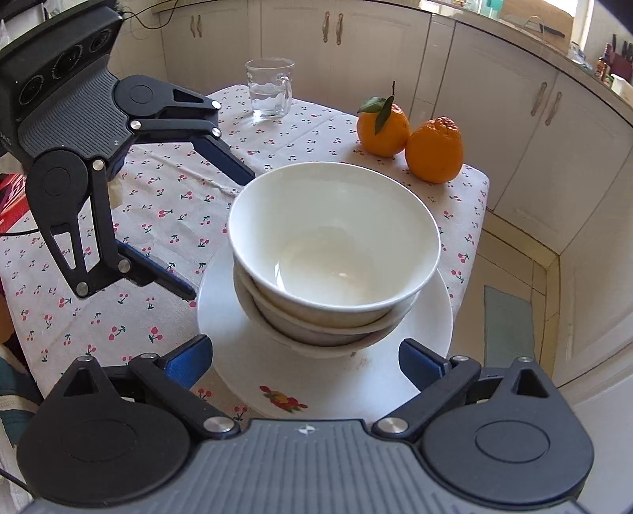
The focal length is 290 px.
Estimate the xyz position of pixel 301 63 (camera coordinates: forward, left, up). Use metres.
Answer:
(1.067, 0.023, 0.918)

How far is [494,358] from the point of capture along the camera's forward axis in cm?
78.0

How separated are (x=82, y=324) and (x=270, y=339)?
0.190m

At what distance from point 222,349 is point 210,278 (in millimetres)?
54

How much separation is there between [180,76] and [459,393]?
209.7 cm

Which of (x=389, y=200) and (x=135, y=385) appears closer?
(x=135, y=385)

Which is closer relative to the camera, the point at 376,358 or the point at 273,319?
the point at 273,319

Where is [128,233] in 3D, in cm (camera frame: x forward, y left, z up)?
(28.8, 20.0, 4.3)

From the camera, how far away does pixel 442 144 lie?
1.038 ft

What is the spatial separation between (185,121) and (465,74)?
1031 millimetres

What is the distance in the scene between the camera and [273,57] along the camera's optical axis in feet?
3.618

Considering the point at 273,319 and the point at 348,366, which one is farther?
the point at 348,366

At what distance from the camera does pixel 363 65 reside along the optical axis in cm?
94.1

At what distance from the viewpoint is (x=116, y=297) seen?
240 mm

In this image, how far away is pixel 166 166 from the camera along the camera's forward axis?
0.365 meters

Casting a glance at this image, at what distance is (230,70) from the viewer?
4.188ft

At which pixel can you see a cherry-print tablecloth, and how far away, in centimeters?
(166, 206), 31.7 centimeters

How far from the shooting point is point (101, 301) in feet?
0.766
